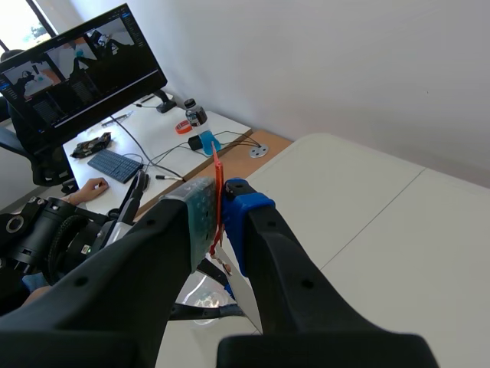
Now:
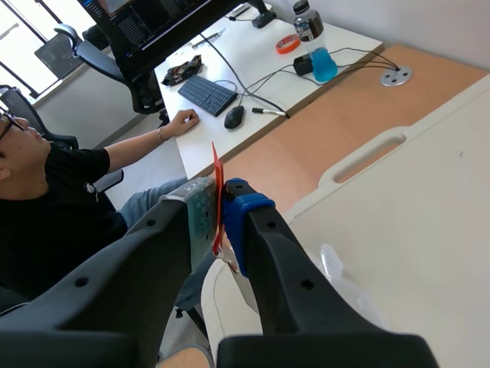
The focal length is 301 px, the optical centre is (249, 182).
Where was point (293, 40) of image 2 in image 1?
[189, 123]
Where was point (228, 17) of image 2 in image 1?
[135, 104]
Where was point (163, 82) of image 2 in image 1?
[72, 155]
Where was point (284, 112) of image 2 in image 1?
[181, 177]
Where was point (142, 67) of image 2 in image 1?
[52, 141]
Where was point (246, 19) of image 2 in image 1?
[151, 106]
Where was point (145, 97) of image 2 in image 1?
[49, 169]
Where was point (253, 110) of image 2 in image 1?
[157, 176]
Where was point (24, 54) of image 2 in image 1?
out of view
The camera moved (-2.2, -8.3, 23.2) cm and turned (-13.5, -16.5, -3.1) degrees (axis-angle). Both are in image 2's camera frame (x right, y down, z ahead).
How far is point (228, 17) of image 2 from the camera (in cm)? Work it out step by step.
Match in image 1: (135, 104)
Lens distortion: small
Corrected for the turn = (135, 104) rotated by (13.5, 16.5, 3.1) degrees = (227, 25)
Shift in y = 25 - 17 = 8 px, too small to triangulate
Depth ≈ 160.8 cm
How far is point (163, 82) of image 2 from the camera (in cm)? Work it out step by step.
Match in image 1: (72, 155)
Lens distortion: small
Corrected for the turn = (72, 155) rotated by (13.5, 16.5, 3.1) degrees = (172, 81)
Shift in x = 172 - 163 = 9 px, too small to triangulate
Depth ≈ 145.4 cm
